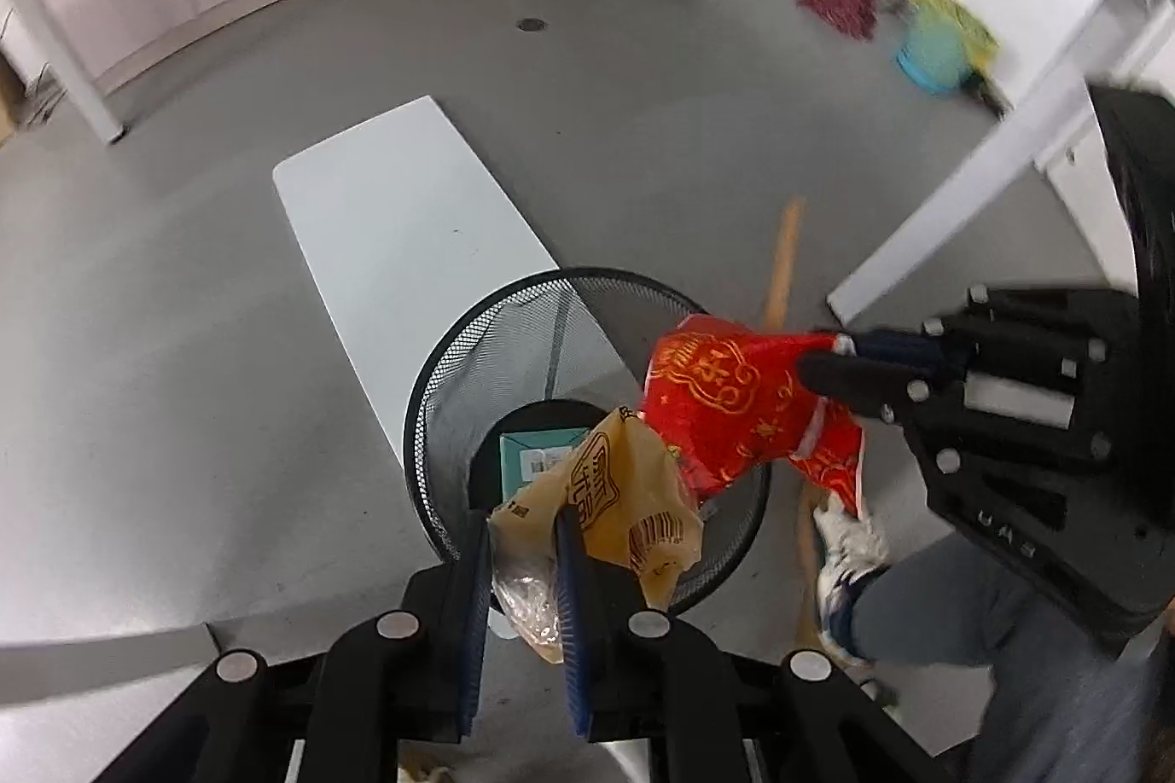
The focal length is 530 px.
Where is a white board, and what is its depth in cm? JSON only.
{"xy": [404, 226], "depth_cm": 71.7}
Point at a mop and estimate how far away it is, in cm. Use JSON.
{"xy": [845, 2], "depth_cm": 96.1}
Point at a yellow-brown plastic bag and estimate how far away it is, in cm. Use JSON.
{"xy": [621, 480], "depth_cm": 13.5}
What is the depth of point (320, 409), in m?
0.645
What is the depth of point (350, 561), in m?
0.591
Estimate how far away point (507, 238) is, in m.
0.715
